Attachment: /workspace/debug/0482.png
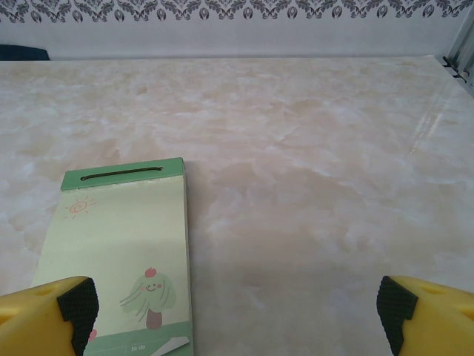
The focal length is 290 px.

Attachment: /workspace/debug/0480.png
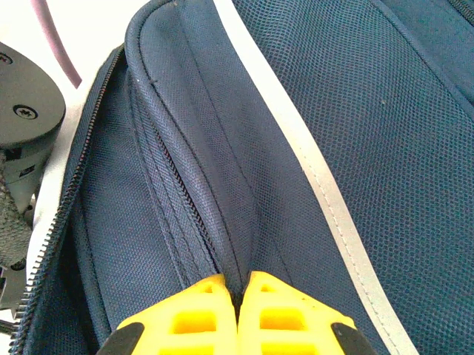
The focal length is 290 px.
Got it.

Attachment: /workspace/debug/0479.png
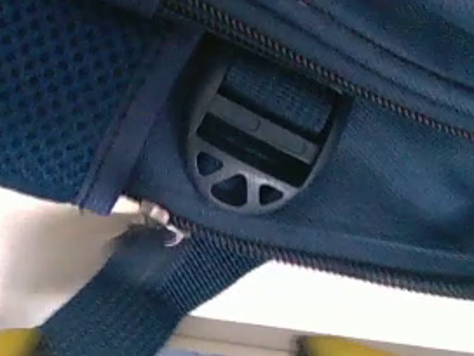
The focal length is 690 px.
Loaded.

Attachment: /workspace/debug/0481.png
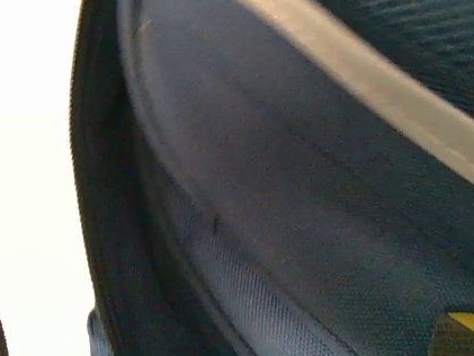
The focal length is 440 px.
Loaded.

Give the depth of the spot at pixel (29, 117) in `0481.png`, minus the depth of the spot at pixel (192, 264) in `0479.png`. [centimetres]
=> 4.7
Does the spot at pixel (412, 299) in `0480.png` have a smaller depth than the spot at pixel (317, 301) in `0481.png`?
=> no
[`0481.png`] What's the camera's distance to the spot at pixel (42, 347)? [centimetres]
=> 22.3
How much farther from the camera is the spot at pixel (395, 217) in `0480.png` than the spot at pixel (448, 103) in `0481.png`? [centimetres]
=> 5.9
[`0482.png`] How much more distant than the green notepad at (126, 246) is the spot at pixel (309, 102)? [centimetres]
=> 13.3
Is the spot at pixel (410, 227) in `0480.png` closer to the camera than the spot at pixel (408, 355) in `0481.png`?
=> no
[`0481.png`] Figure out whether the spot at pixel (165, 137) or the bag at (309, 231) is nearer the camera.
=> bag at (309, 231)
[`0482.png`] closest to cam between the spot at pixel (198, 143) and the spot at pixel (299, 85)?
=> spot at pixel (198, 143)
